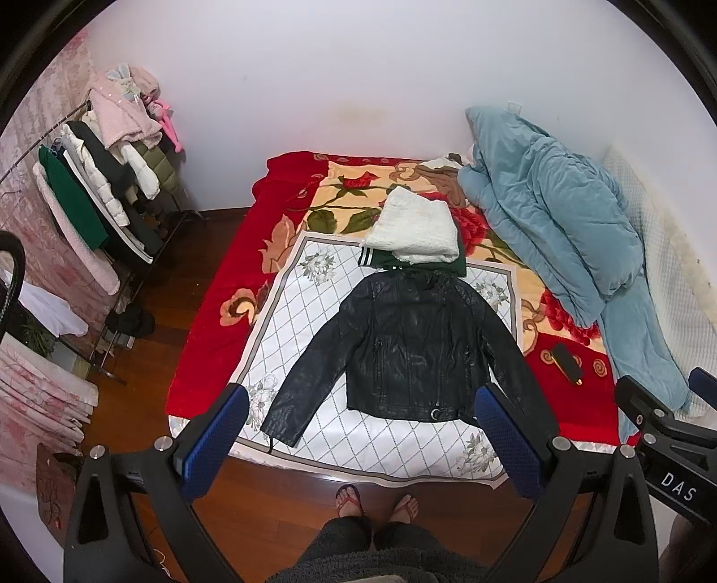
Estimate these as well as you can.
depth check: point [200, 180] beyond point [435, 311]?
yes
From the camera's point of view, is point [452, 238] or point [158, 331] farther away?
point [158, 331]
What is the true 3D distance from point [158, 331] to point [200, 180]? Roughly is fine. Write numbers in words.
ninety-nine centimetres
